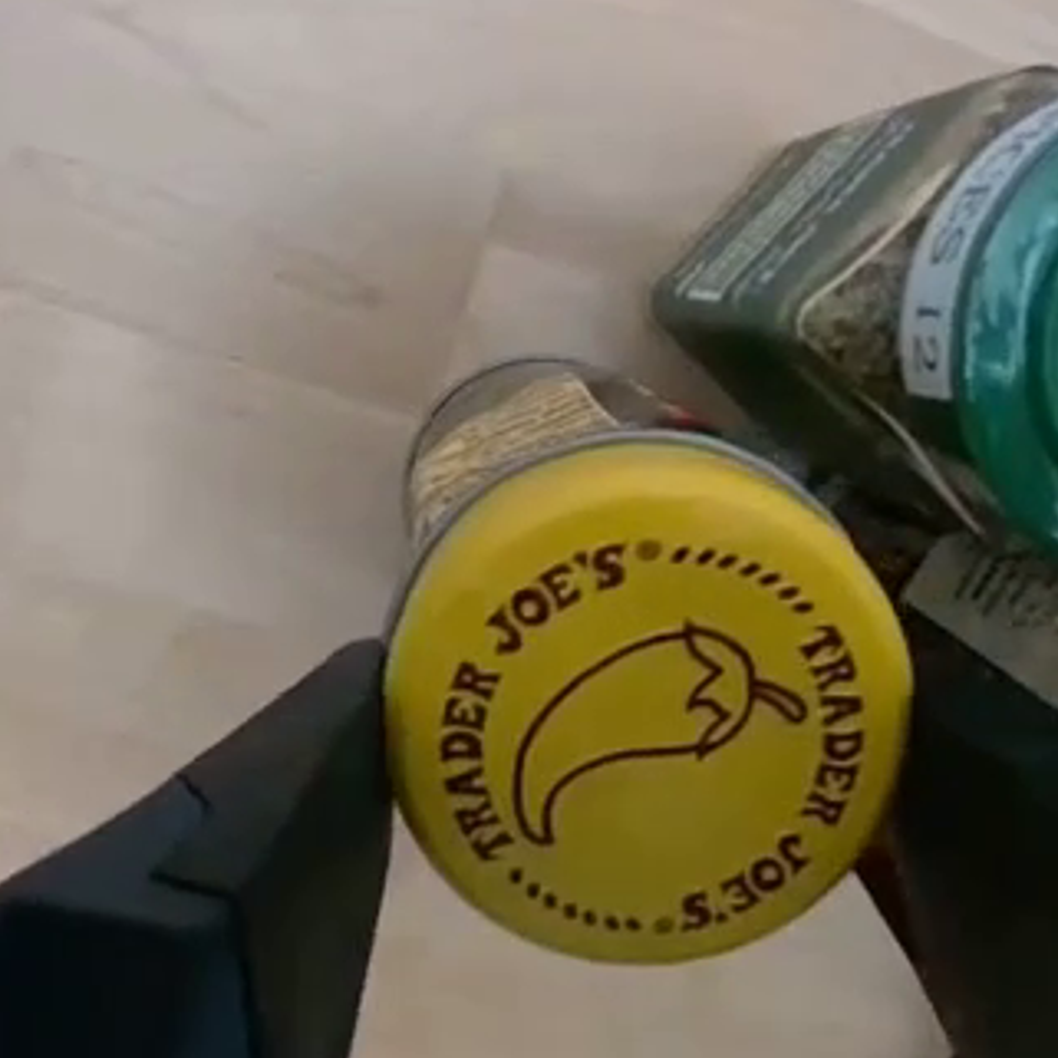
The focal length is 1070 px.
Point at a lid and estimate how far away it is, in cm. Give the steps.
Pixel: (650, 664)
Edges: (387, 698), (908, 698)
Span in pixels = 908 - 387 = 521 px
True span ~ 4.5 cm
Depth = focal length * true span / span in pixels = 1070 * 4.5 / 521 = 9.2 cm
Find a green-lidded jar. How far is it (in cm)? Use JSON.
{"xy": [1046, 294], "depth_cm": 9.3}
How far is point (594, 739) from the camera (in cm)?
9.3
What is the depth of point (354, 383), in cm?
19.0
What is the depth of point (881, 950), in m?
0.229
